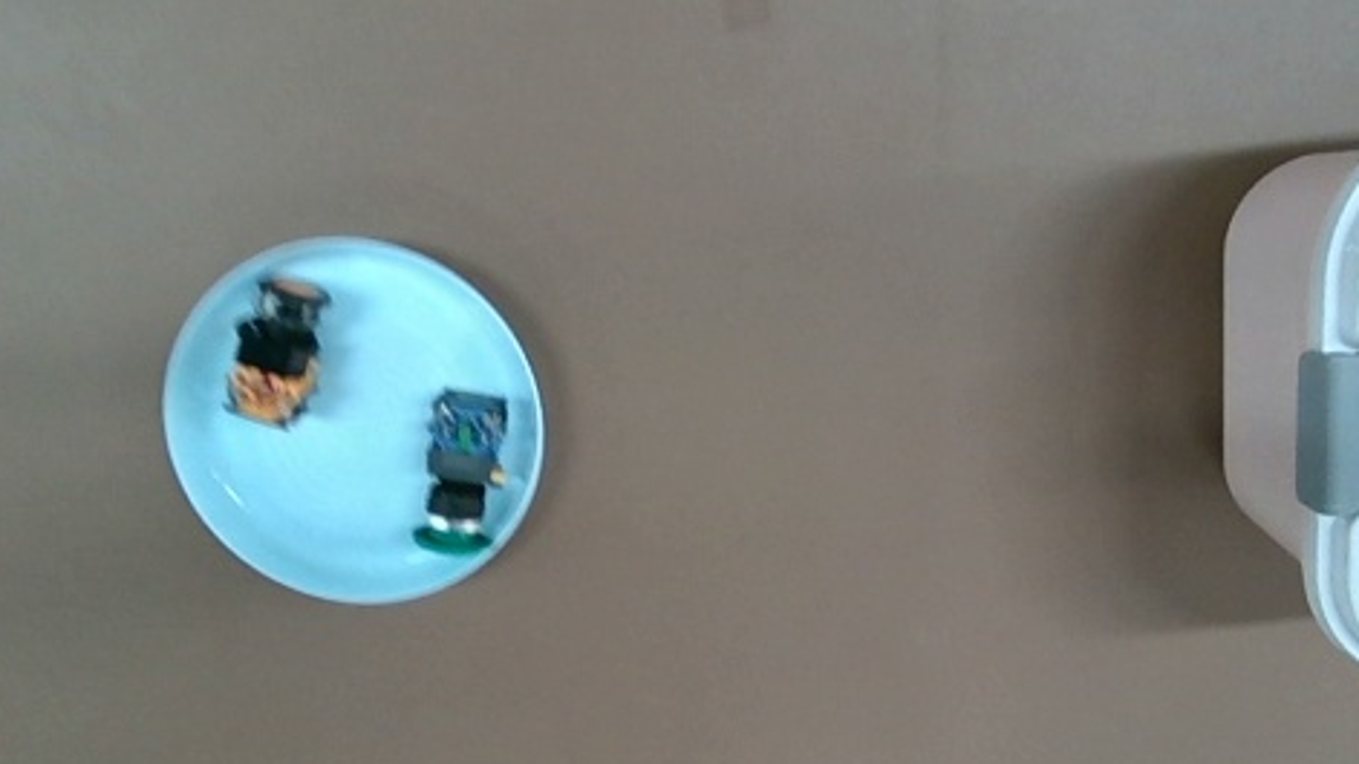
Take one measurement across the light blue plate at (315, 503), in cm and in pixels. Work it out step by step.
Real size ≈ 18.0 cm
Opposite edges: (229, 545), (480, 294)
Size in the image = √((480 − 229)² + (545 − 294)²) = 355 px
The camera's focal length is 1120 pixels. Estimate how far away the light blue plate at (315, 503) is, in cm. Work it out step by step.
Depth = focal length × real size / size in the image = 1120 × 18.0 / 355 = 56.8 cm
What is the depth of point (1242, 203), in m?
0.541
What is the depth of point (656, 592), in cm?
59.5
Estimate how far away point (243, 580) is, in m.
0.586
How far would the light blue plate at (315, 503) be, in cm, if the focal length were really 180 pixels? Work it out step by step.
Depth = focal length × real size / size in the image = 180 × 18.0 / 355 = 9.1 cm
